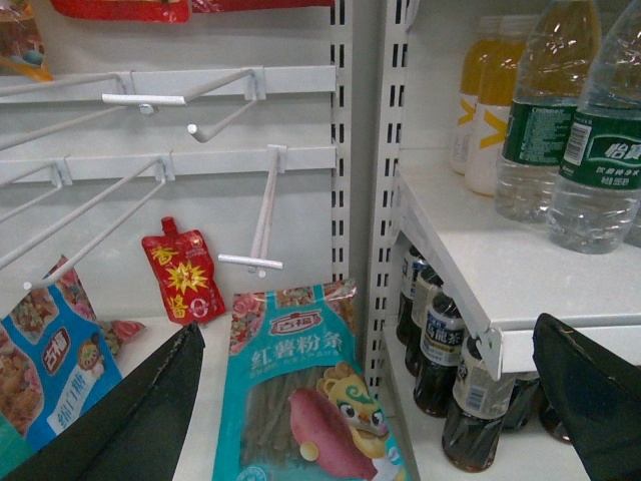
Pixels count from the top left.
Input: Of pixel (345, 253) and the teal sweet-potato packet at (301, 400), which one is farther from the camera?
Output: pixel (345, 253)
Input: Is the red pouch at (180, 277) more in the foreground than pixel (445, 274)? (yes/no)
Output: no
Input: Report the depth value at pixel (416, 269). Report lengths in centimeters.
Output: about 58.5 cm
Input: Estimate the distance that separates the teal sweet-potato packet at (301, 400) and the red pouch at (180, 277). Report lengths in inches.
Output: about 11.0 in
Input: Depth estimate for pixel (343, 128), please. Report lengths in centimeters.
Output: about 55.1 cm
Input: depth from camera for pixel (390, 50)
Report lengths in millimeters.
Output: about 498 mm
